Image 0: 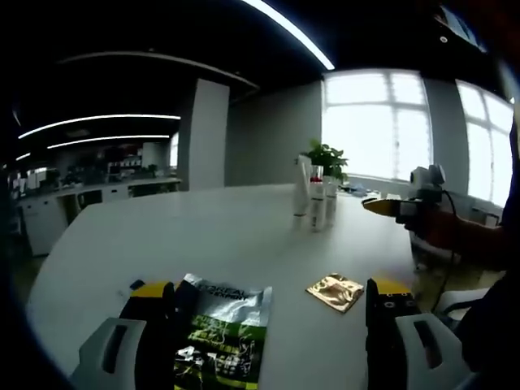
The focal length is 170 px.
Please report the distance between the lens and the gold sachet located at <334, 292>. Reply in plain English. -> Depth: 0.6 ft.
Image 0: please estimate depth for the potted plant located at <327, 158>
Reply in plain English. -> Looks like 3.3 ft.
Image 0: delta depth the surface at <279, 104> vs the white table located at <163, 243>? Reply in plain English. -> by 8.2 ft
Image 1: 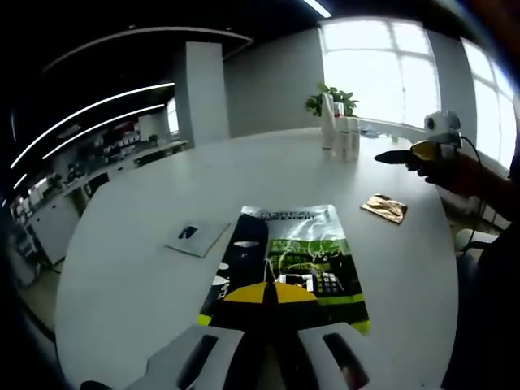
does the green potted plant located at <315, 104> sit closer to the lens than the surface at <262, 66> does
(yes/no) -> yes
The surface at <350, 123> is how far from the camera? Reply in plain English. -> It's 1.2 ft away.
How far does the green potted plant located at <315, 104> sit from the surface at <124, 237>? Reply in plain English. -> They're about 3.9 ft apart.
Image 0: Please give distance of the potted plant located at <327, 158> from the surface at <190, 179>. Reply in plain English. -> Around 7.5 ft.
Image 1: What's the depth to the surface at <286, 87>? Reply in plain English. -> I'd estimate 7.7 ft.
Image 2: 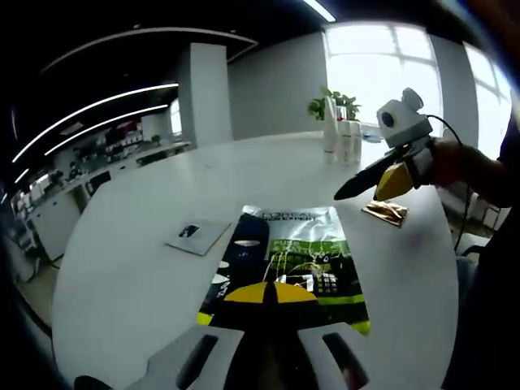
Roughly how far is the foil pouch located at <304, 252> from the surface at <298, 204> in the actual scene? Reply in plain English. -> My estimate is 0.3 ft.
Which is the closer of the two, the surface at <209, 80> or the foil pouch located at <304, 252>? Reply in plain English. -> The foil pouch located at <304, 252>, by the look of it.
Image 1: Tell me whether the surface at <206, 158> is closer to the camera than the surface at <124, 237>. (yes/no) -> no
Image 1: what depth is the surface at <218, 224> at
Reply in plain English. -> It's 0.7 ft away.
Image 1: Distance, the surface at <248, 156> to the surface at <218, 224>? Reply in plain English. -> About 1.2 ft.
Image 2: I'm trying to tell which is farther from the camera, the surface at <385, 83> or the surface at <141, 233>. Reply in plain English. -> The surface at <385, 83>, by depth.
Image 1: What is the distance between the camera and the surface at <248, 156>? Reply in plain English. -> Roughly 1.8 ft from the viewpoint.
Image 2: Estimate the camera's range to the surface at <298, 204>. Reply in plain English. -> I'd say 0.8 ft.
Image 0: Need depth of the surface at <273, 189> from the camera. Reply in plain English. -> I'd estimate 4.0 ft.
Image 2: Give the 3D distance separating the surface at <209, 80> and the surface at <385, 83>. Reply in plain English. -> About 8.8 ft, straight-line.
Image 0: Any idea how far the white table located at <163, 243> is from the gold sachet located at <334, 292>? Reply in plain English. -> About 1.0 ft.
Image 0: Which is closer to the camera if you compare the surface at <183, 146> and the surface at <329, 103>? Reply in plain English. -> Looks like the surface at <329, 103>.
